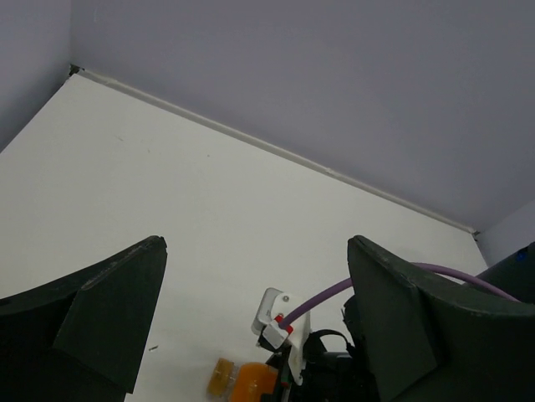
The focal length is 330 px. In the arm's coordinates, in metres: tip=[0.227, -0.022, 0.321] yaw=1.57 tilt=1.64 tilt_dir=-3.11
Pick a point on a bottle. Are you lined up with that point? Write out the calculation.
Bottle: at (235, 383)
Going straight down, the gripper lands at: (141, 399)
Gap right in the image ≈ 0.095 m
Gap up in the image ≈ 0.019 m
Image right, in the arm's axes = (cos(yaw), sin(yaw)) = (cos(1.57), sin(1.57)) = (0.001, 1.000)
Image up, in the arm's axes = (-sin(yaw), cos(yaw)) = (-1.000, 0.001)
Move = gap right × image right + gap up × image up = 0.095 × (0.001, 1.000) + 0.019 × (-1.000, 0.001) = (-0.019, 0.095) m
New position = tip + move = (0.227, -0.022) + (-0.019, 0.095) = (0.208, 0.073) m
Length of the move = √((-0.019)² + 0.095²) = 0.097 m
Lined up (within 0.02 m)? 0.097 ≥ 0.02, so no
